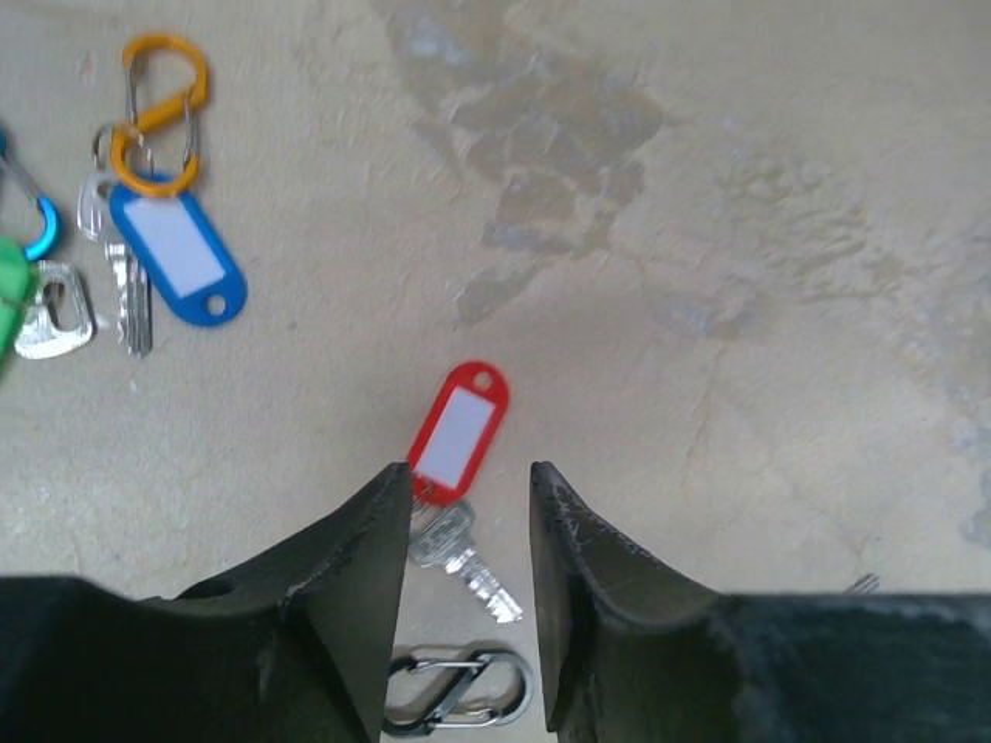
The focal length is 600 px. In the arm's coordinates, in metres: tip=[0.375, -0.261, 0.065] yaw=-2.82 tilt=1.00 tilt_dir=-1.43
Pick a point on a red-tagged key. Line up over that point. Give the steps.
Red-tagged key: at (459, 429)
Spot straight below the gripper: (436, 475)
Error right in the image ≈ 0.007 m
Error up in the image ≈ 0.015 m
Image right, in the arm's axes = (cos(yaw), sin(yaw)) = (cos(-2.82), sin(-2.82)) = (-0.949, -0.316)
Image up, in the arm's axes = (-sin(yaw), cos(yaw)) = (0.316, -0.949)
Move = error right × image right + error up × image up = 0.007 × (-0.949, -0.316) + 0.015 × (0.316, -0.949) = (-0.002, -0.016) m
Target = tip + move = (0.375, -0.261) + (-0.002, -0.016) = (0.373, -0.277) m
Distance to move = √((-0.002)² + (-0.016)²) = 0.016 m
Lined up before the move (within 0.02 m)? 0.016 < 0.02, so yes
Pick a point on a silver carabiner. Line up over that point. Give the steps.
Silver carabiner: at (435, 719)
Spot straight below the gripper: (436, 475)
Error right in the image ≈ 0.002 m
Error up in the image ≈ -0.074 m
Image right, in the arm's axes = (cos(yaw), sin(yaw)) = (cos(-2.82), sin(-2.82)) = (-0.949, -0.316)
Image up, in the arm's axes = (-sin(yaw), cos(yaw)) = (0.316, -0.949)
Move = error right × image right + error up × image up = 0.002 × (-0.949, -0.316) + (-0.074) × (0.316, -0.949) = (-0.025, 0.070) m
Target = tip + move = (0.375, -0.261) + (-0.025, 0.070) = (0.350, -0.191) m
Distance to move = √((-0.025)² + 0.070²) = 0.074 m
Lined up before the move (within 0.02 m)? 0.074 ≥ 0.02, so no
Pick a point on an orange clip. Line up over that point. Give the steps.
Orange clip: at (191, 99)
Spot straight below the gripper: (436, 475)
Error right in the image ≈ -0.078 m
Error up in the image ≈ 0.110 m
Image right, in the arm's axes = (cos(yaw), sin(yaw)) = (cos(-2.82), sin(-2.82)) = (-0.949, -0.316)
Image up, in the arm's axes = (-sin(yaw), cos(yaw)) = (0.316, -0.949)
Move = error right × image right + error up × image up = -0.078 × (-0.949, -0.316) + 0.110 × (0.316, -0.949) = (0.109, -0.080) m
Target = tip + move = (0.375, -0.261) + (0.109, -0.080) = (0.484, -0.341) m
Distance to move = √(0.109² + (-0.080)²) = 0.135 m
Lined up before the move (within 0.02 m)? 0.135 ≥ 0.02, so no
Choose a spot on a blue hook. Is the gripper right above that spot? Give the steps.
Blue hook: at (36, 251)
Spot straight below the gripper: (436, 475)
Error right in the image ≈ -0.112 m
Error up in the image ≈ 0.059 m
Image right, in the arm's axes = (cos(yaw), sin(yaw)) = (cos(-2.82), sin(-2.82)) = (-0.949, -0.316)
Image up, in the arm's axes = (-sin(yaw), cos(yaw)) = (0.316, -0.949)
Move = error right × image right + error up × image up = -0.112 × (-0.949, -0.316) + 0.059 × (0.316, -0.949) = (0.125, -0.021) m
Target = tip + move = (0.375, -0.261) + (0.125, -0.021) = (0.500, -0.282) m
Distance to move = √(0.125² + (-0.021)²) = 0.127 m
Lined up (within 0.02 m)? 0.127 ≥ 0.02, so no
